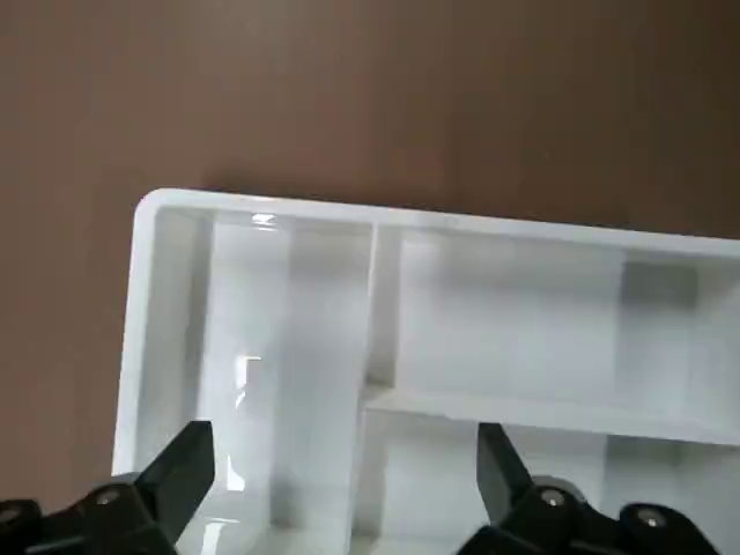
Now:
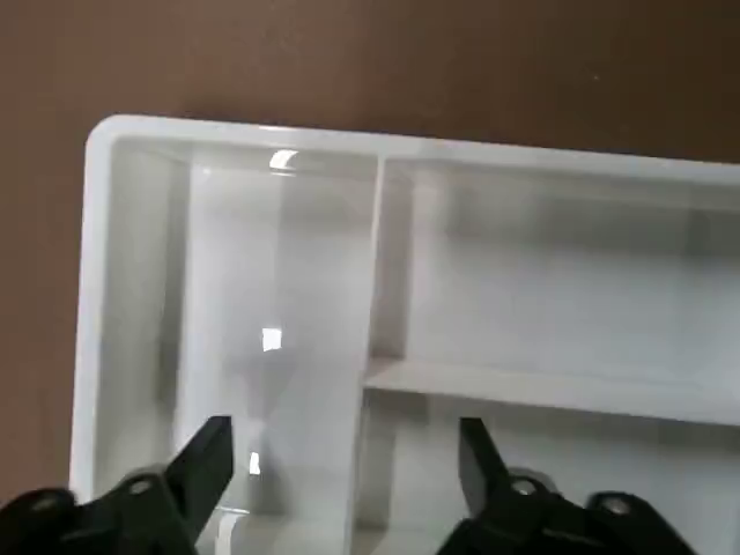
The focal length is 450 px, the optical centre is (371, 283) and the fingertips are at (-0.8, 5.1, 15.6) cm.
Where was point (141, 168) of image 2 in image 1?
[176, 227]
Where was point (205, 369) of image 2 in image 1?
[220, 394]
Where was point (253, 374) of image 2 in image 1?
[261, 398]
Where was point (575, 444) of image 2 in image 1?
[541, 458]
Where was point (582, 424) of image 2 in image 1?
[547, 441]
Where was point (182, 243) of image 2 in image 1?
[204, 287]
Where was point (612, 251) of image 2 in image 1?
[573, 298]
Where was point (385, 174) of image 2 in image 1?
[378, 236]
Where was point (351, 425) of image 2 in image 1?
[349, 444]
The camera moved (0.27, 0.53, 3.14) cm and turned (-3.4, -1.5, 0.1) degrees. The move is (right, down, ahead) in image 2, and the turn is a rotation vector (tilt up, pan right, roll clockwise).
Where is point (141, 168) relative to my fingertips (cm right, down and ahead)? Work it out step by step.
In image 1: (176, 227)
Lens distortion: small
With the camera's turn undone = (176, 227) rotated by (3.4, 1.5, -0.1) degrees = (188, 201)
Disparity in x = 188 − 141 = 47 px
Pixels from centre = 188 − 371 = -183 px
Depth = (focal length × move right − pixels from centre × move ahead) / disparity = (450 × 0.27 − (-183) × 3.14) / 47 = (121.5 − (-574.62)) / 47 = 696.12 / 47 = 14.8 cm
Right of the camera = (x − centre x) × depth / focal length = (141 − 371) × 14.8 / 450 = -7.6 cm
Down from the camera = (y − centre y) × depth / focal length = (168 − 283) × 14.8 / 450 = -3.8 cm
Offset = (right, down, depth) − fingertips = (-7.6, -3.8, 14.8) − (-0.8, 5.1, 15.6) = (-6.8, -8.9, -0.8) cm
Between the fingers? no
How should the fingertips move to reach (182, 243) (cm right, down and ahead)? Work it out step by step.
In image 1: (204, 287)
Lens distortion: small
With the camera's turn undone = (204, 287) rotated by (3.4, 1.5, -0.1) degrees = (217, 261)
Disparity in x = 217 − 182 = 35 px
Pixels from centre = 217 − 371 = -154 px
Depth = (focal length × move right − pixels from centre × move ahead) / disparity = (450 × 0.27 − (-154) × 3.14) / 35 = (121.5 − (-483.56)) / 35 = 605.06 / 35 = 17.3 cm
Right of the camera = (x − centre x) × depth / focal length = (182 − 371) × 17.3 / 450 = -7.3 cm
Down from the camera = (y − centre y) × depth / focal length = (243 − 283) × 17.3 / 450 = -1.5 cm
Offset = (right, down, depth) − fingertips = (-7.3, -1.5, 17.3) − (-0.8, 5.1, 15.6) = (-6.5, -6.6, 1.7) cm
Between the fingers? no
